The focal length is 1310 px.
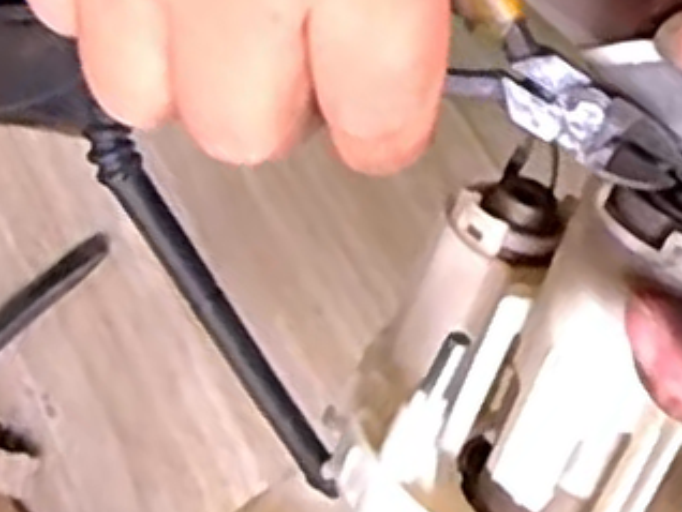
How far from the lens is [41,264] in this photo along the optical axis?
67.2cm

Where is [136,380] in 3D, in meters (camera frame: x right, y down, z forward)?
(-0.101, 0.061, 0.655)

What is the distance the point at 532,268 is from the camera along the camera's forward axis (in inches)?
11.93

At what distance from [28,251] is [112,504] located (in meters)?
0.137

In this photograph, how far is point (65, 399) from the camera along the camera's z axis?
65.0cm

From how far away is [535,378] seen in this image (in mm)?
286

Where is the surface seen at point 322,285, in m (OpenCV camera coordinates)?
(-0.009, 0.014, 0.642)

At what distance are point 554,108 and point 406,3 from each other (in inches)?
1.95

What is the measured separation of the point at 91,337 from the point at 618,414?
0.420 meters

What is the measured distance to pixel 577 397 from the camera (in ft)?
0.926

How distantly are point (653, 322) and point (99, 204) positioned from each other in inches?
18.46

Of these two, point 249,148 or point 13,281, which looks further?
point 13,281

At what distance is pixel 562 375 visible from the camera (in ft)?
0.925

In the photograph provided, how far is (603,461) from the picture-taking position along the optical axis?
0.288 meters

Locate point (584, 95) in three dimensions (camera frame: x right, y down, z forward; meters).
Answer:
(0.048, -0.032, 0.256)

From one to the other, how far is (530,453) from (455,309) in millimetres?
41

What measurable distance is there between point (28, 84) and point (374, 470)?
37.7 centimetres

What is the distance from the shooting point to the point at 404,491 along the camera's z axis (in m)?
0.309

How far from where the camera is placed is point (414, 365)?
1.084 ft

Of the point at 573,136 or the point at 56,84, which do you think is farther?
the point at 56,84
